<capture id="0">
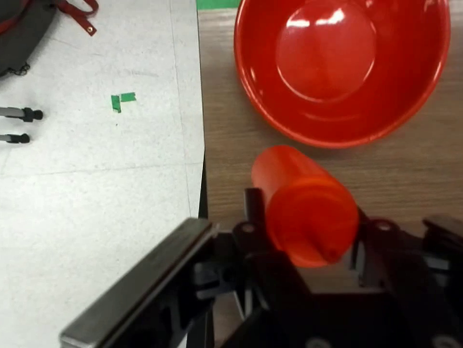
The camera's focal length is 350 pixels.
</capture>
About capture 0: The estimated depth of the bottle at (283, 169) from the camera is 16 centimetres.
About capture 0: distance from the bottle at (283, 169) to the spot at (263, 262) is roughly 7 centimetres
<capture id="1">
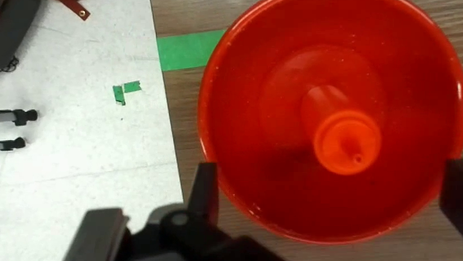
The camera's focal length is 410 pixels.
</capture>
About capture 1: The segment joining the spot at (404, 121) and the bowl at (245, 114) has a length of 11 centimetres.
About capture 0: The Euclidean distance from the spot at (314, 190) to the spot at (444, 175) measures 27 centimetres.
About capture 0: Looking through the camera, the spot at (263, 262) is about 10 centimetres away.
